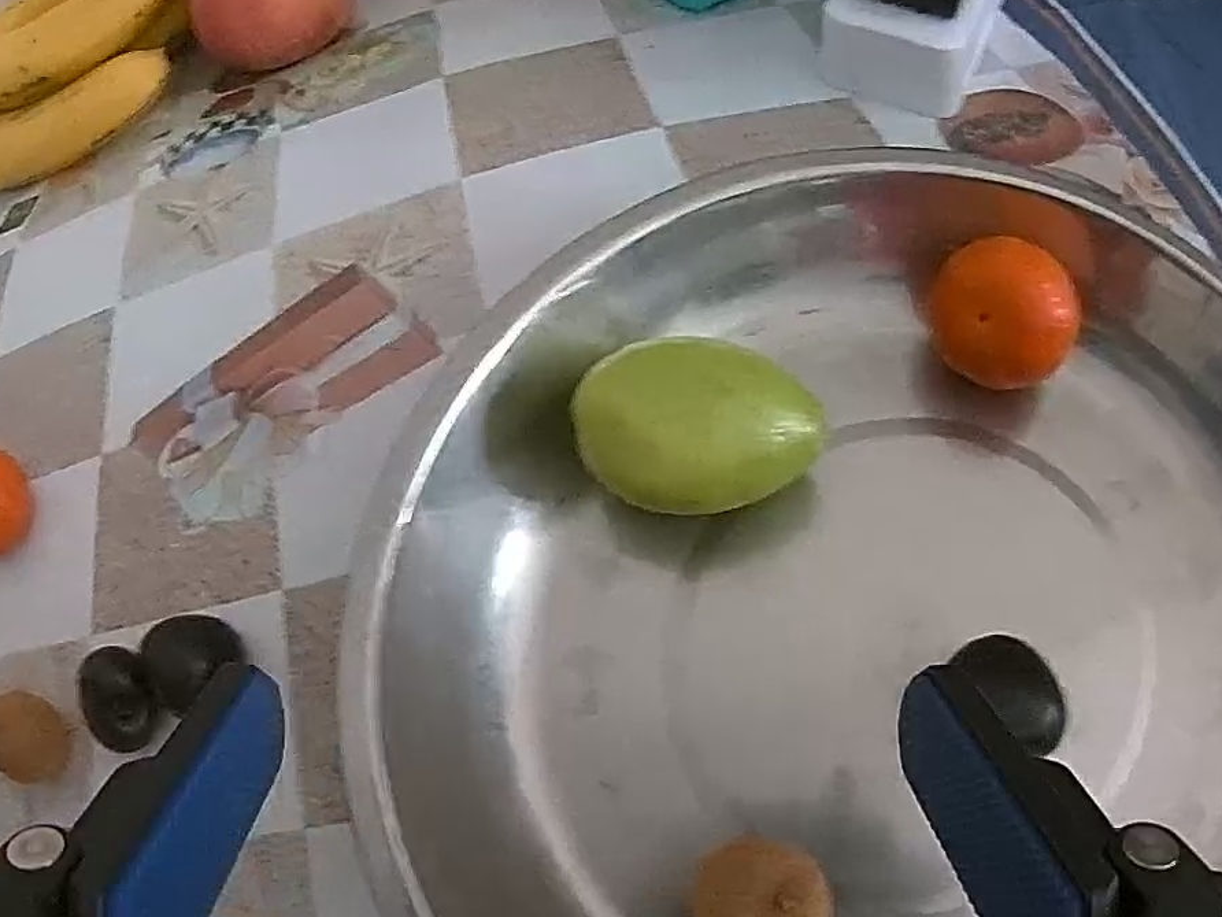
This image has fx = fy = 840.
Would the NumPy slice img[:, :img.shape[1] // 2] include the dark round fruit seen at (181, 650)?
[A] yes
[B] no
[A]
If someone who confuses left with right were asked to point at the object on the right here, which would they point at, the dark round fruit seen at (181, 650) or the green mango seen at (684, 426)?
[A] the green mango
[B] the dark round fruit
[B]
